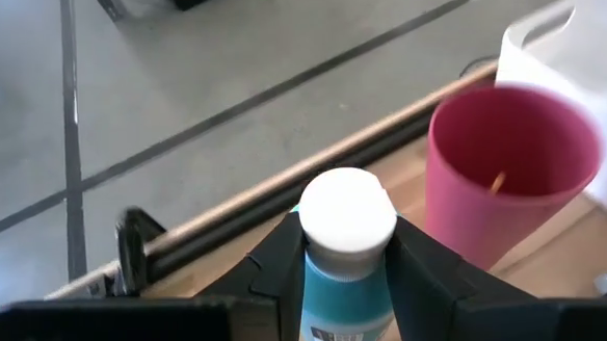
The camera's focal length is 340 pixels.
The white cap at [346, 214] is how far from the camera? about 0.09 m
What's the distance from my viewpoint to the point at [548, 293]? about 0.23 m
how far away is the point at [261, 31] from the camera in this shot about 1.98 m
